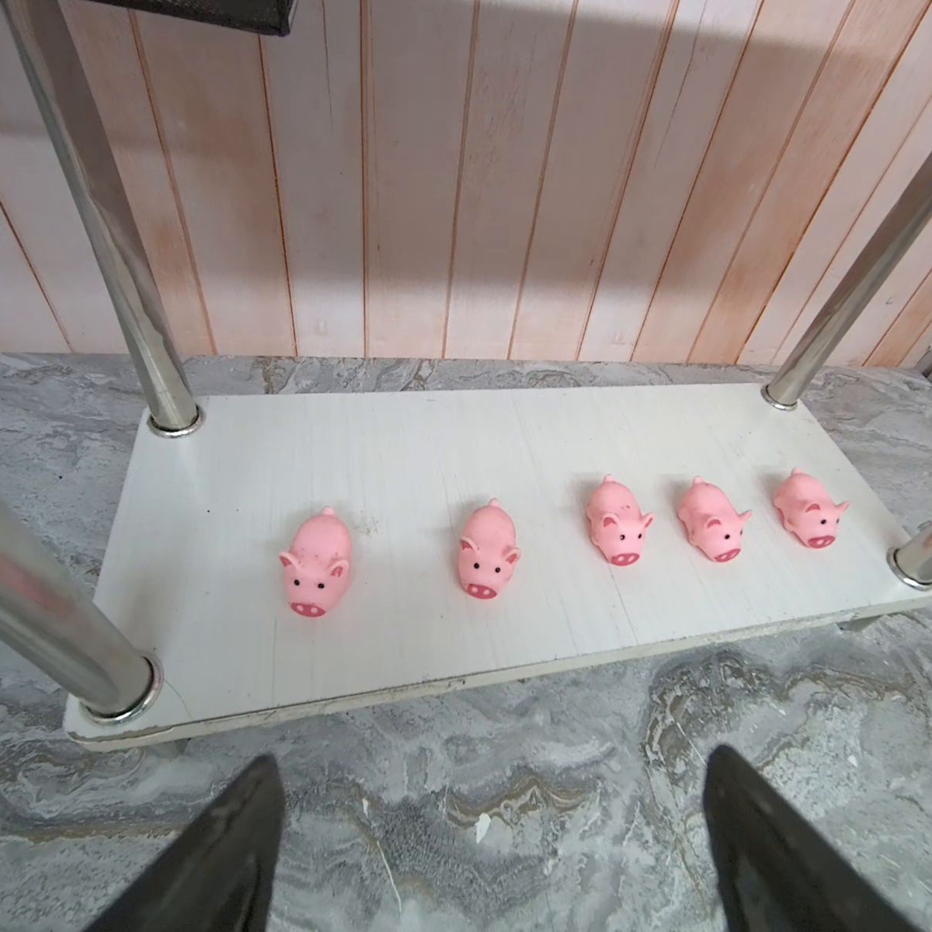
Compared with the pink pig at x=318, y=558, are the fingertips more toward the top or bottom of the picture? bottom
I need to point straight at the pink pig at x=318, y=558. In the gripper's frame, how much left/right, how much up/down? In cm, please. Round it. 8 left, 6 down
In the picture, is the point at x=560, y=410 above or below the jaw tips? above
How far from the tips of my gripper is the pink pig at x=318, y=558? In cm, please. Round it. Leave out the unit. 18
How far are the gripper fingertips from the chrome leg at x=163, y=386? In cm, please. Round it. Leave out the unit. 29
